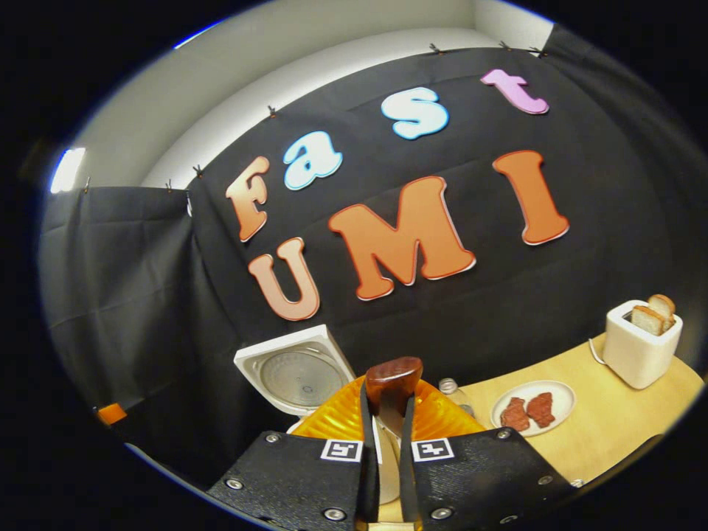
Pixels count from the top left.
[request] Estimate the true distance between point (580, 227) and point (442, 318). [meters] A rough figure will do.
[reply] 0.54 m
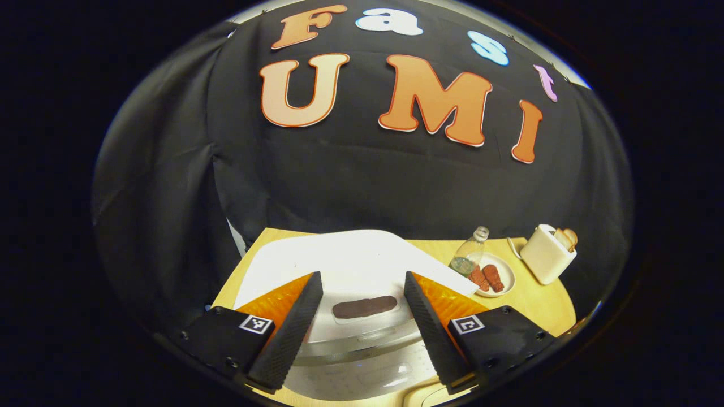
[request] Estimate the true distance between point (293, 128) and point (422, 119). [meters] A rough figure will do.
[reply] 0.41 m
